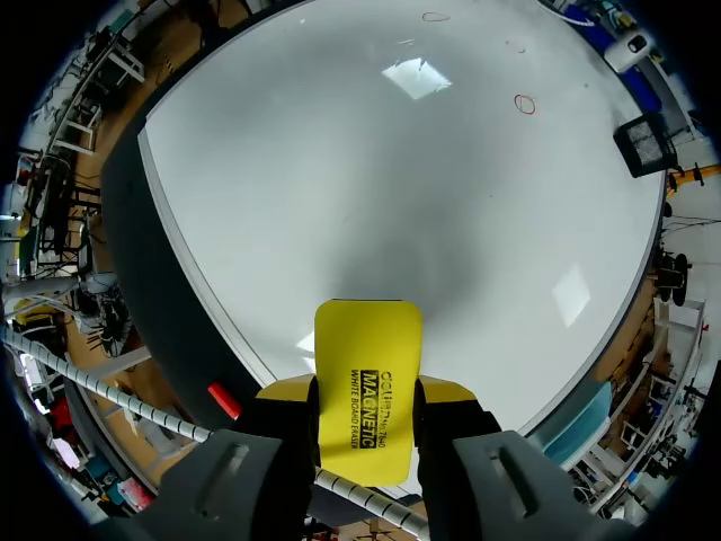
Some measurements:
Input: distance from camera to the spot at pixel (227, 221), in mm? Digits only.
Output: 162
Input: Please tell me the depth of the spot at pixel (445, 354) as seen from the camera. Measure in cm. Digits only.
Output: 16.3
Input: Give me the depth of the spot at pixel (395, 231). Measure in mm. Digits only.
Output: 160
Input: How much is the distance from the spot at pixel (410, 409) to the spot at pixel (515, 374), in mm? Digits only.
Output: 133
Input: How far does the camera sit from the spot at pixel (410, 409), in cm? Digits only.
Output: 9.2
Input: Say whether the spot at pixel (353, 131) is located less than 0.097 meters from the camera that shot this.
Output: no
